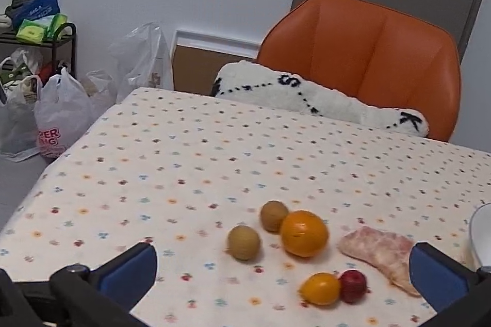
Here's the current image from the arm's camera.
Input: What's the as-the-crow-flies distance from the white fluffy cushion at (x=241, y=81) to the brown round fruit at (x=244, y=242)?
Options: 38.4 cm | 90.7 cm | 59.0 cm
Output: 59.0 cm
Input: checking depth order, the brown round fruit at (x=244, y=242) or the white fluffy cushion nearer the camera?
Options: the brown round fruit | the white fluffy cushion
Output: the brown round fruit
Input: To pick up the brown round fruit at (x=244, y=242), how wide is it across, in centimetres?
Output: 2.5 cm
